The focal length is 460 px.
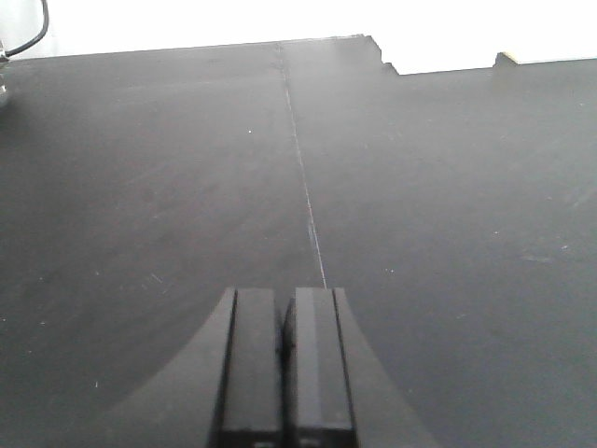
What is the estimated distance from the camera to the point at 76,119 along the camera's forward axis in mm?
555

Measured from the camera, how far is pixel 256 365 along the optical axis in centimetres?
8.5

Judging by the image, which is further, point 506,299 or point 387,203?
point 387,203

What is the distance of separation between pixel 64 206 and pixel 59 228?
33 mm

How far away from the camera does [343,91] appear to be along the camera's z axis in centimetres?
58.5

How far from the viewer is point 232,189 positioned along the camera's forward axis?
41.4 centimetres

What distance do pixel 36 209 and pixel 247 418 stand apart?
1.280 ft

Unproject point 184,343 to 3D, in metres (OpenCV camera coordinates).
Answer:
(-0.062, 0.083, 0.276)

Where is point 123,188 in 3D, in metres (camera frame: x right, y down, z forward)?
(-0.151, -0.014, 0.426)

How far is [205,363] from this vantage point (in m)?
0.083

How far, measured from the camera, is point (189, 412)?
69mm

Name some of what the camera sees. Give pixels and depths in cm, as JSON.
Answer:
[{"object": "bare bench", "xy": [420, 187], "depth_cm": 39.8}]

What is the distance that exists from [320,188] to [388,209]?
6.5 centimetres

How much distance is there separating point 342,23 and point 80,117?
17.70 inches

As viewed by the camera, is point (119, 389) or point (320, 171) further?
point (320, 171)

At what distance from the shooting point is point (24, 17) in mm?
722

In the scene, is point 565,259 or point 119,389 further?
point 565,259

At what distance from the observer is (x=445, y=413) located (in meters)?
0.233
